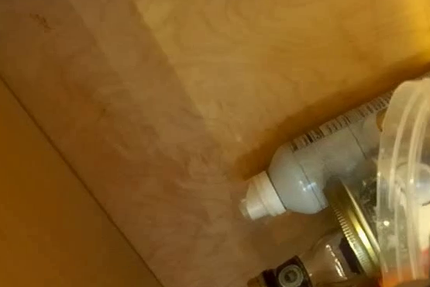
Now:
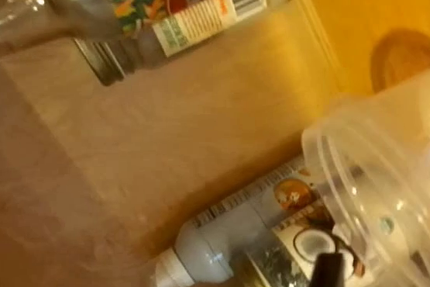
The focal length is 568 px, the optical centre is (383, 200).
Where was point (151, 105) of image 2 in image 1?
[255, 15]
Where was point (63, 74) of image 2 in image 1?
out of view
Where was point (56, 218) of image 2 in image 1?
[154, 128]
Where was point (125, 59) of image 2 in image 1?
out of view
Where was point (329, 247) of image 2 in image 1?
out of view
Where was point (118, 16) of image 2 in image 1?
out of view
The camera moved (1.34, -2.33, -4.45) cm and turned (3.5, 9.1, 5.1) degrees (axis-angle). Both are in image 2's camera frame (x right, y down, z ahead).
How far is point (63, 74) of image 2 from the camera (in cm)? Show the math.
Match in image 1: out of view, so can't triangulate
Estimated depth ~ 39.2 cm
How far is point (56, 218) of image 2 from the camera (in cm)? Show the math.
Match in image 1: (154, 128)
Lens distortion: small
Without the rotation = (154, 128) rotated by (-3.5, -9.1, -5.1) degrees = (38, 185)
Parallax in y = 185 - 218 = -33 px
Pixels from centre = 185 - 200 = -15 px
Depth = (focal length * move down - pixels from centre * move ahead) / parallax = (568 * (-2.33) - (-15) * (-4.45)) / (-33) = (-1323.44 - 66.75) / (-33) = -1390.19 / (-33) = 42.1 cm
